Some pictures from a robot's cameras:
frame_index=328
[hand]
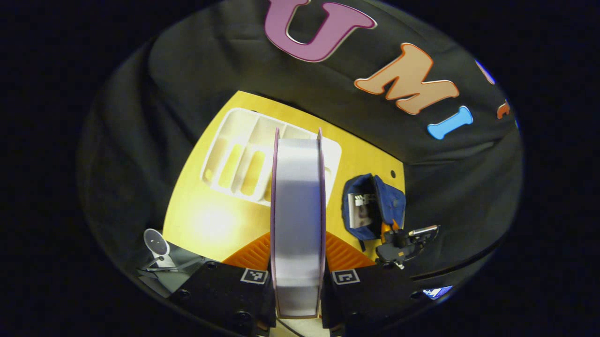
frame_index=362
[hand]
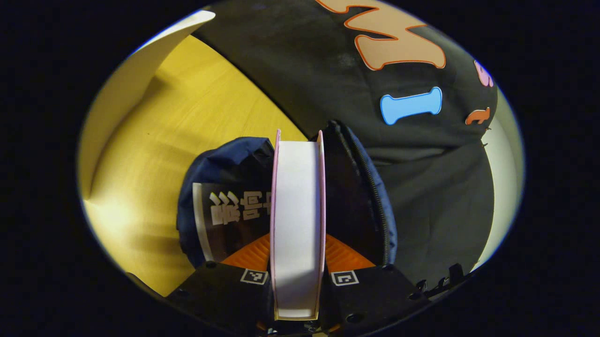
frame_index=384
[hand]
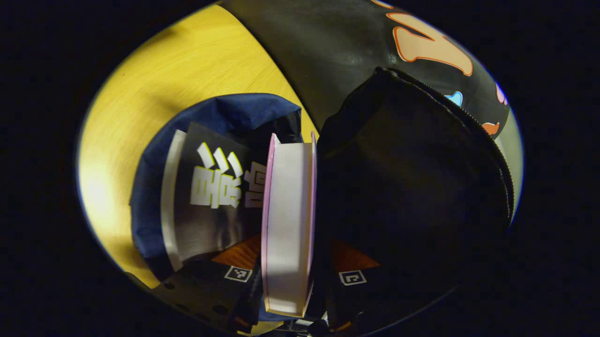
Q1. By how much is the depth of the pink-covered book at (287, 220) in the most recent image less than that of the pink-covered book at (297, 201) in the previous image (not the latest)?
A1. 2.5cm

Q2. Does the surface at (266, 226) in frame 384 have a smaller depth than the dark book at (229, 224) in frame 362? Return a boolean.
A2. true

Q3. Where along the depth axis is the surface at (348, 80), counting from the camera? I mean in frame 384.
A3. 32.7cm

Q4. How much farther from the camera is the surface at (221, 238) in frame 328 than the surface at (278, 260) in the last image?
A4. 32.3cm

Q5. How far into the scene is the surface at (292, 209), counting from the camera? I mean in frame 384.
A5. 8.9cm

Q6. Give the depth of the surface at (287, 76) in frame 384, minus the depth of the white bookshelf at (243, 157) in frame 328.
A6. -13.7cm

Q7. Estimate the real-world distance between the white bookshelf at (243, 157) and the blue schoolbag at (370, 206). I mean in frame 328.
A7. 55.7cm

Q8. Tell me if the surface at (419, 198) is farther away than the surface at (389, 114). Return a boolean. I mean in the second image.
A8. true

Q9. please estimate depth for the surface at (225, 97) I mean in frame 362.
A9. 29.1cm

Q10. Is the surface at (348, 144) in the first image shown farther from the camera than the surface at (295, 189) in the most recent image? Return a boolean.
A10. true

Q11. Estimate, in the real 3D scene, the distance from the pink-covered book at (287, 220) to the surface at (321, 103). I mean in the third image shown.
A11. 46.4cm

